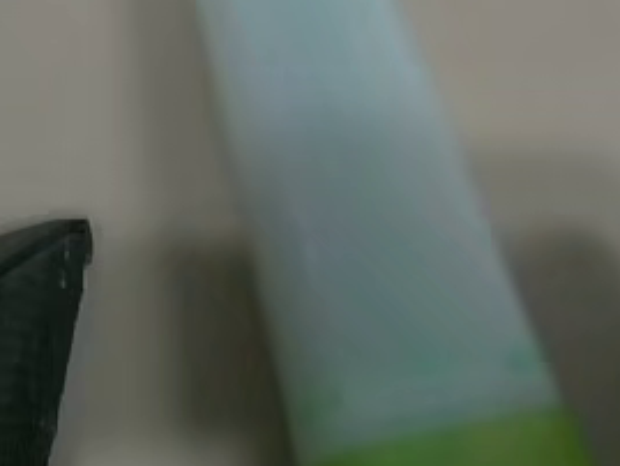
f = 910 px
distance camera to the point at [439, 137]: 103 mm
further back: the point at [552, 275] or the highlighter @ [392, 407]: the point at [552, 275]
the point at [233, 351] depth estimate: 103 mm
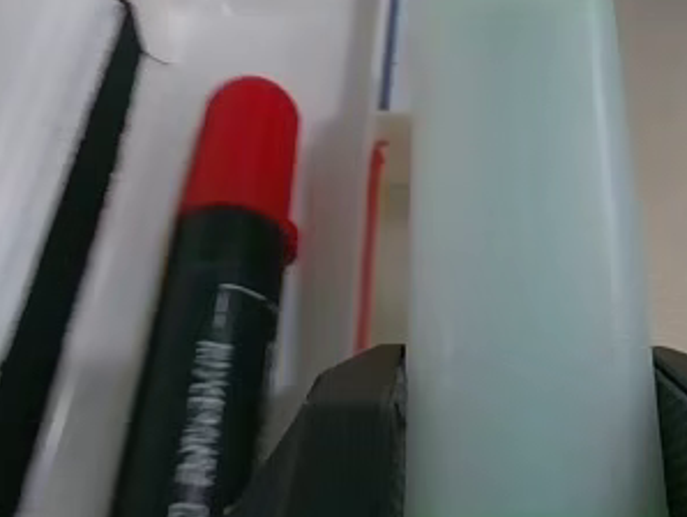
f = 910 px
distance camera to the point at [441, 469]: 81 mm
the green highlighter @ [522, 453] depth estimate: 81 mm
